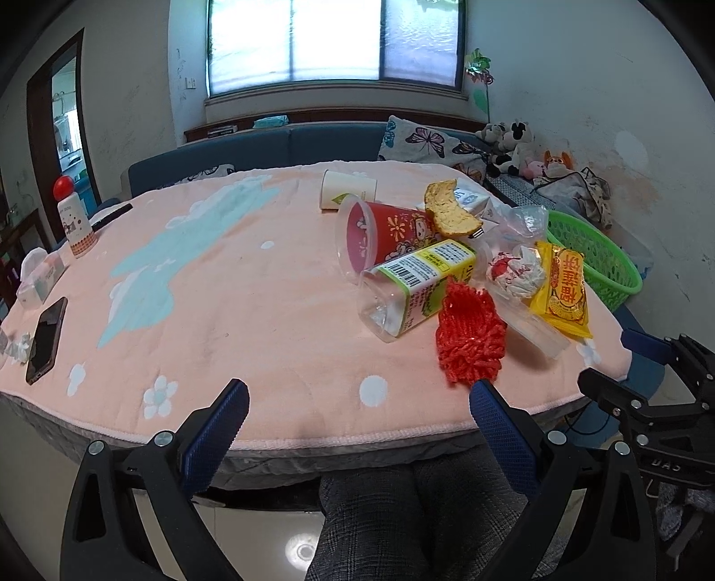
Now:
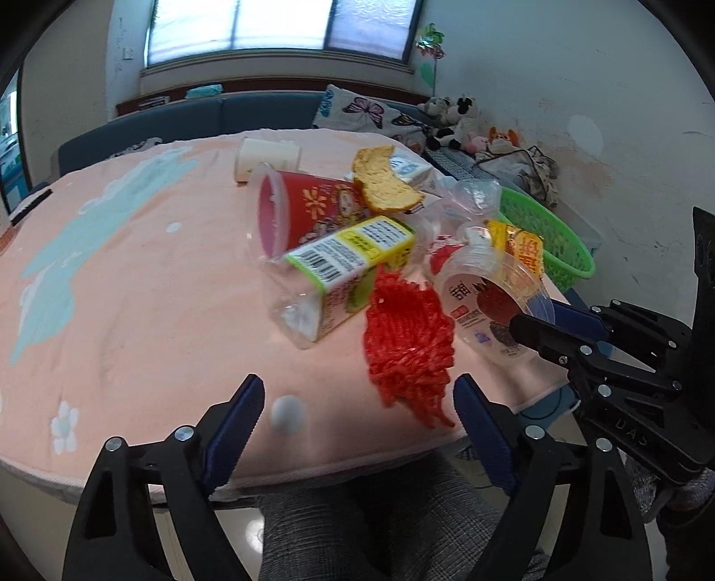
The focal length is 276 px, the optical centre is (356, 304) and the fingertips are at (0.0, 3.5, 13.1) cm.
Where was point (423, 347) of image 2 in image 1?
[480, 337]
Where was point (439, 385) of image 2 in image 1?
[492, 369]
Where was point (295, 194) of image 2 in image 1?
[381, 221]
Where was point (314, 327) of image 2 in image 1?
[398, 324]
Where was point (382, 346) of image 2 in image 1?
[450, 338]
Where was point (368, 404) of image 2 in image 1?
[436, 384]
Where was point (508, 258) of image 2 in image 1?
[554, 274]
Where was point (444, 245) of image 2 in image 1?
[500, 263]
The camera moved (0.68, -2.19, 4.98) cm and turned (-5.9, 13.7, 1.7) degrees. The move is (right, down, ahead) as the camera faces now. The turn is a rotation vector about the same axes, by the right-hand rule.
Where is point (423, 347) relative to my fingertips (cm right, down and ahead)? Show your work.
Same point in image 1: (480, 337)
Lens distortion: small
With the camera's turn undone = (480, 337) rotated by (5.9, -13.7, -1.7) degrees = (407, 304)
Shift in y = 304 - 347 = -43 px
Pixels from centre = 304 - 304 = 0 px
Depth = (focal length * move down - pixels from centre * move ahead) / shift = (276 * (-2.19) - 0 * 4.98) / (-43) = (-604.44 - 0) / (-43) = -604.44 / (-43) = 14.1 cm
Right of the camera ≈ 3.5 cm
Down from the camera ≈ 2.3 cm
From the fingertips = (right, down, depth) - fingertips = (3.5, 2.3, 14.1) - (0.0, 3.5, 13.1) = (3.5, -1.2, 1.0) cm
Would the fingertips close on that exact spot? maybe
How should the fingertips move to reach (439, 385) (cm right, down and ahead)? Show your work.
Same point in image 1: (492, 369)
Lens distortion: significant, but it mostly cancels in the depth
With the camera's turn undone = (492, 369) rotated by (5.9, -13.7, -1.7) degrees = (417, 333)
Shift in y = 333 - 385 = -52 px
Pixels from centre = 333 - 304 = 29 px
Depth = (focal length * move down - pixels from centre * move ahead) / shift = (276 * (-2.19) - 29 * 4.98) / (-52) = (-604.44 - 144.42) / (-52) = -748.86 / (-52) = 14.4 cm
Right of the camera ≈ 4.6 cm
Down from the camera ≈ 4.6 cm
From the fingertips = (right, down, depth) - fingertips = (4.6, 4.6, 14.4) - (0.0, 3.5, 13.1) = (4.6, 1.1, 1.3) cm
Would the fingertips close on that exact spot? maybe
